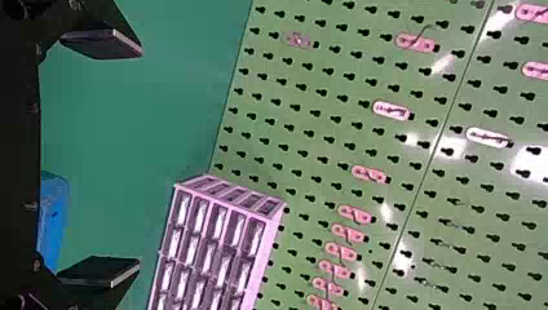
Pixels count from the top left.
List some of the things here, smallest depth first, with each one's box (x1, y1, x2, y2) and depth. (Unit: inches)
1. blue plastic box: [36, 172, 68, 273], 8.3 in
2. pink plastic crate: [149, 174, 286, 310], 22.5 in
3. pink plastic hook: [395, 34, 436, 53], 23.5 in
4. green perforated board: [212, 0, 548, 310], 23.9 in
5. pink plastic hook: [372, 101, 412, 121], 24.3 in
6. pink plastic hook: [352, 165, 390, 183], 25.3 in
7. pink plastic hook: [283, 31, 313, 49], 25.6 in
8. pink plastic hook: [339, 205, 372, 225], 26.0 in
9. pink plastic hook: [331, 223, 366, 243], 26.1 in
10. pink plastic hook: [326, 243, 358, 261], 26.6 in
11. pink plastic hook: [319, 260, 352, 279], 26.7 in
12. pink plastic hook: [313, 278, 344, 296], 27.4 in

